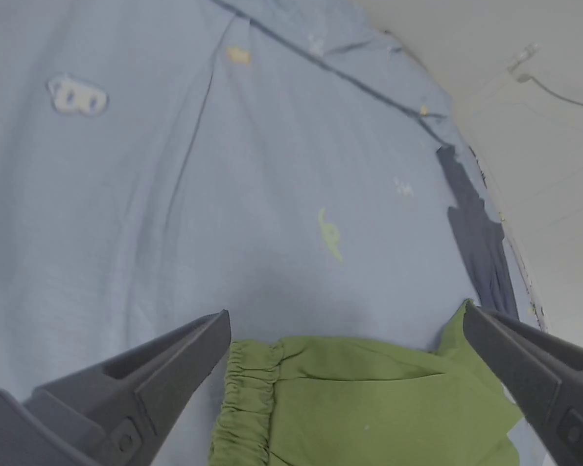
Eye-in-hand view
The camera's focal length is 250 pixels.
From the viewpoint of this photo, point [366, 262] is 9.9 in away.
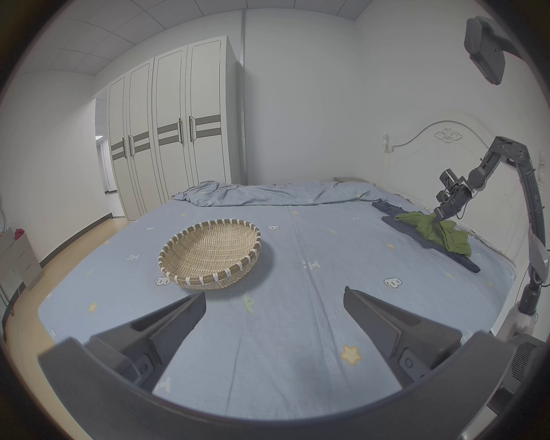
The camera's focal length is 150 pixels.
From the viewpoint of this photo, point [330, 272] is 14.4 in away.
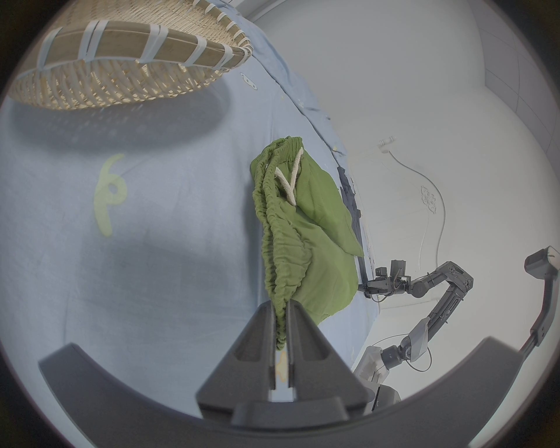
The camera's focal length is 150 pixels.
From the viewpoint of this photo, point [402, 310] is 27.7 in away.
